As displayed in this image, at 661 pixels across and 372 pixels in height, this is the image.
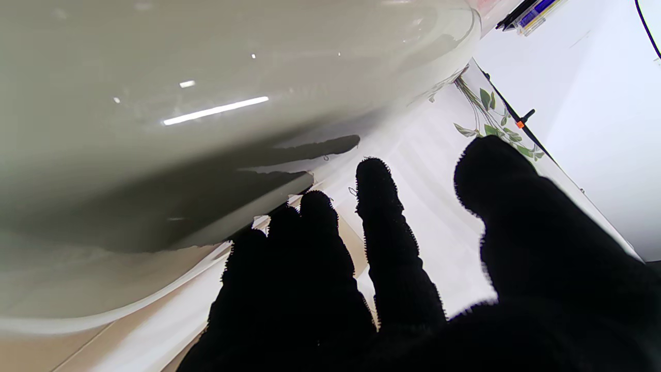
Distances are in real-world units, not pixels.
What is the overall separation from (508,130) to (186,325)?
1237 millimetres

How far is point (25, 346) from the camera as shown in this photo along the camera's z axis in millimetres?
292

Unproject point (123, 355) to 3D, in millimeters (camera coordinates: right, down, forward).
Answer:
(-241, 195, 320)

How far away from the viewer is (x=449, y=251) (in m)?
0.63

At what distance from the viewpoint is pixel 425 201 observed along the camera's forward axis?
683 millimetres

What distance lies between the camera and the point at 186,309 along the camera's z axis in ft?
1.19

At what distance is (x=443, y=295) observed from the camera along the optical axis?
1.837 feet

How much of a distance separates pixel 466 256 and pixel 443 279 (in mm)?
104

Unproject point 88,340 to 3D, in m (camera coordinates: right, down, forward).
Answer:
(-0.276, 0.174, 0.313)

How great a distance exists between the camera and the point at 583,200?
1032 mm

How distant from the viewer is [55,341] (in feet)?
0.99

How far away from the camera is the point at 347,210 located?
1.843 feet

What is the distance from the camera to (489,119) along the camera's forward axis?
110.1 centimetres

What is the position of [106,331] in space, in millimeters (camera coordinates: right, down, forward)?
(-262, 169, 322)
